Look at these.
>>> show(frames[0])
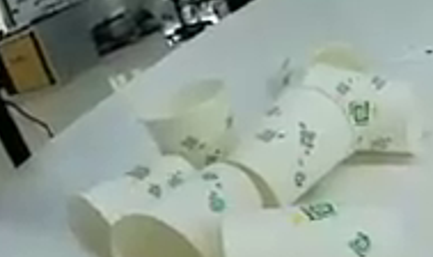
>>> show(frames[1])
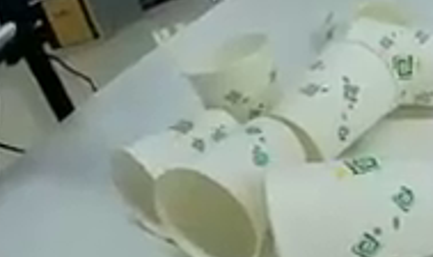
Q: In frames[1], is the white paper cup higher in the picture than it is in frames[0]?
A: yes
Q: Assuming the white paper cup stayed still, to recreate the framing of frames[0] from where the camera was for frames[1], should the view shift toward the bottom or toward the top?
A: toward the top
